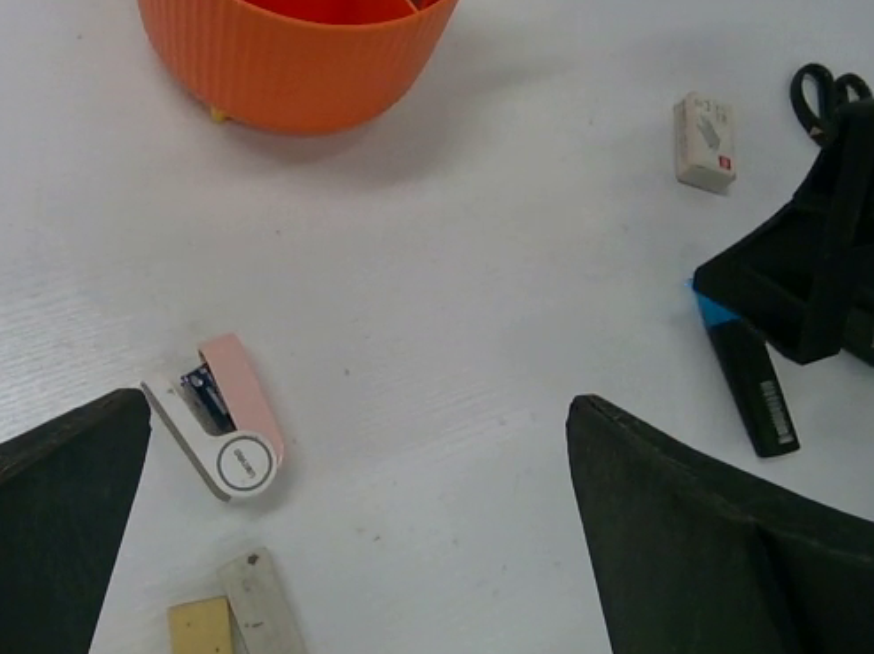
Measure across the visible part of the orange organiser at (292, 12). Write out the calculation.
Actual size ≈ 13.3 cm
Edges: (140, 12), (451, 12)
Size in the image = 451 − 140 = 311 px
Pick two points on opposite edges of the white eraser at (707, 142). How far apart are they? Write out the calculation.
Actual size ≈ 3.3 cm
Edges: (676, 142), (733, 142)
Size in the image = 733 − 676 = 57 px
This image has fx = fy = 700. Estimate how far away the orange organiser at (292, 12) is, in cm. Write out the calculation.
Distance = focal length × actual size ÷ size in the image = 700 × 13.3 ÷ 311 = 29.9 cm
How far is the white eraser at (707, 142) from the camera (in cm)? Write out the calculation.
Distance = focal length × actual size ÷ size in the image = 700 × 3.3 ÷ 57 = 40.5 cm
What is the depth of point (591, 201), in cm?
38.3
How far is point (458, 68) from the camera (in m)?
0.390
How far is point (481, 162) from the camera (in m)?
0.372
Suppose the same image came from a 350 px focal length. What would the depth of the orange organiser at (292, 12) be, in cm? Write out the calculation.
Distance = focal length × actual size ÷ size in the image = 350 × 13.3 ÷ 311 = 15.0 cm
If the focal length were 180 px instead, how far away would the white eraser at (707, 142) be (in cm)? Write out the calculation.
Distance = focal length × actual size ÷ size in the image = 180 × 3.3 ÷ 57 = 10.4 cm
